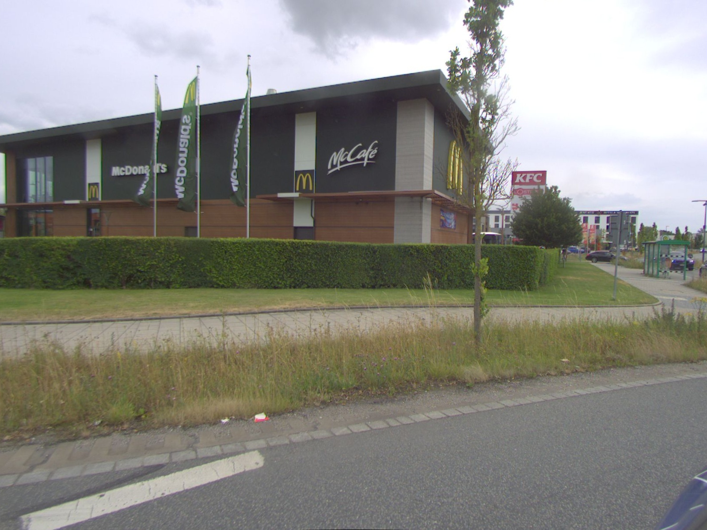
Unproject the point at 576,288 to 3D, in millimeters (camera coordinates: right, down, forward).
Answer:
(9243, 915, 18107)

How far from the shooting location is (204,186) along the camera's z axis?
2825 centimetres

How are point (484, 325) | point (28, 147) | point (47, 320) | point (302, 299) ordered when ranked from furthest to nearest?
point (28, 147) > point (302, 299) > point (47, 320) > point (484, 325)

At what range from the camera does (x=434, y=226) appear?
2401cm

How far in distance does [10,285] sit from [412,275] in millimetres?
12643

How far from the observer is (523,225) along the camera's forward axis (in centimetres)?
3480

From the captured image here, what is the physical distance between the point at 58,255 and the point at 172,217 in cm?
1716

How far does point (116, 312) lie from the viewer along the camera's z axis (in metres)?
8.93

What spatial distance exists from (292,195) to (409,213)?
250 inches

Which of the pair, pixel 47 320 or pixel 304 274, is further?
pixel 304 274

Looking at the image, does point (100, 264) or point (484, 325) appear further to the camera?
point (100, 264)

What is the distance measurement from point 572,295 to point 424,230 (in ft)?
28.1

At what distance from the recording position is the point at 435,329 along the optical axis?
7.55 m

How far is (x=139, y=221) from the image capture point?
3117 centimetres

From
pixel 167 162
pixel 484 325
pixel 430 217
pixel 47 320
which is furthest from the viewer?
pixel 167 162

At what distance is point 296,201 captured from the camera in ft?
83.0

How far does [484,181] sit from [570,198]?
3166 cm

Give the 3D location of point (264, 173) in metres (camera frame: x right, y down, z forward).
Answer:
(-5.37, -5.26, 26.30)

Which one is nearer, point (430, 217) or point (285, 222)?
point (430, 217)

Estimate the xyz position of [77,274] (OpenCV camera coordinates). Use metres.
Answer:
(-8.37, 0.29, 13.38)

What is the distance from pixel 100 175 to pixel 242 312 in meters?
29.8

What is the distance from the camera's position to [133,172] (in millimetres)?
30874

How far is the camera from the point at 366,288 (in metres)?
15.1
